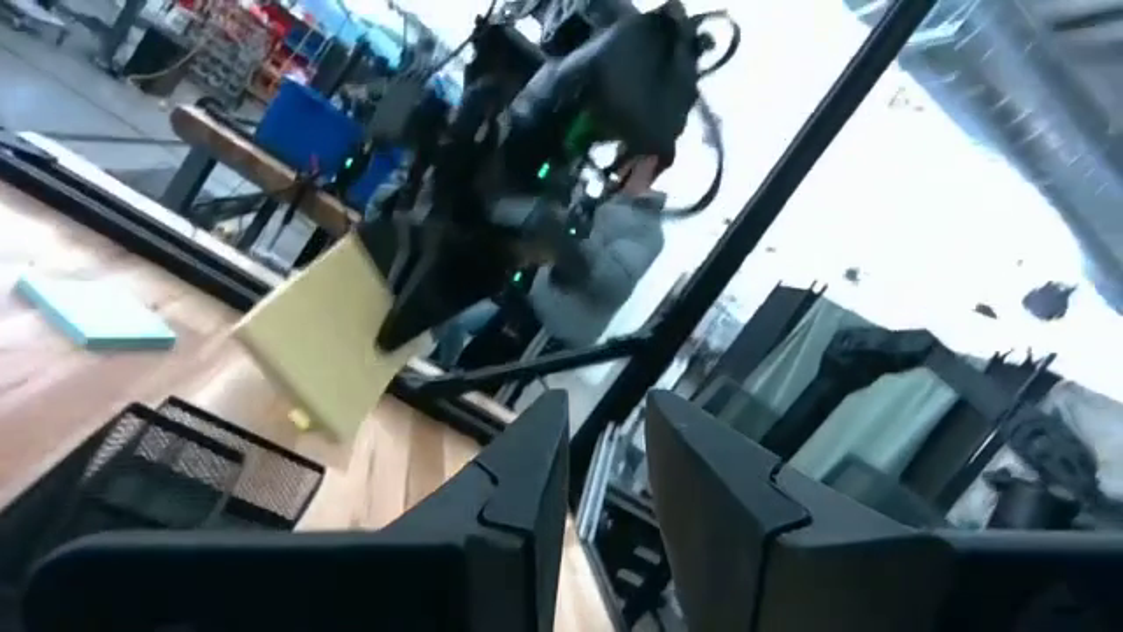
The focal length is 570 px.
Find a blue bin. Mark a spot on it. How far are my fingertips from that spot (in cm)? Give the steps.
Where the fingertips would meet: at (617, 420), depth: about 11.0 cm
Blue bin: at (309, 134), depth: about 182.0 cm
Ahead = object depth - fingertip depth = 182.0 - 11.0 = 171.0 cm
Right of the fingertips: about -83.3 cm
Down from the fingertips: about -61.9 cm
Total distance = sqrt(ahead^2 + right^2 + down^2) = sqrt(171.0^2 + (-83.3)^2 + (-61.9)^2) = 200.0 cm
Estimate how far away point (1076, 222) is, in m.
2.862
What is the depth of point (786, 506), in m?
0.063
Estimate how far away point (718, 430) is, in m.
0.085
